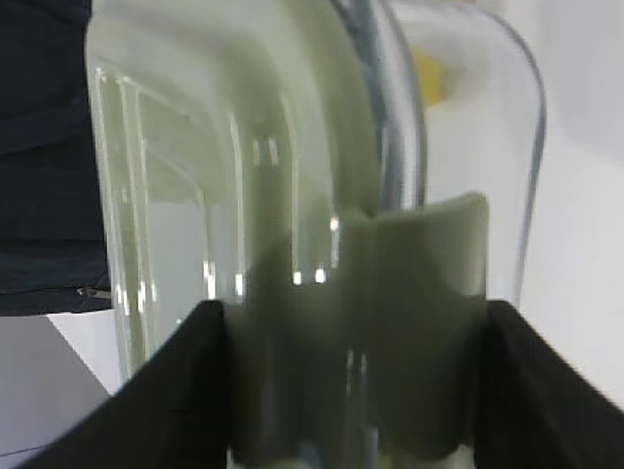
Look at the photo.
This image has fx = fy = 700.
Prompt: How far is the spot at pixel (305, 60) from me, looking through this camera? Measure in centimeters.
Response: 8.3 centimeters.

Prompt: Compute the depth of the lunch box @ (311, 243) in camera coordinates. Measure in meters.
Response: It's 0.089 meters away.

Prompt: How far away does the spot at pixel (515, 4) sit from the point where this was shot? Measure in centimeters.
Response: About 26.4 centimeters from the camera.

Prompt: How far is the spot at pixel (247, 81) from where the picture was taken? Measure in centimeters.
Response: The camera is 8.9 centimeters from the spot at pixel (247, 81).

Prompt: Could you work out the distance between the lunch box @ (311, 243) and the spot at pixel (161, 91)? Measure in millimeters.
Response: Straight line: 43 millimeters.

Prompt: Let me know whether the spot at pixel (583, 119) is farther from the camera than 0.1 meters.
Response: yes

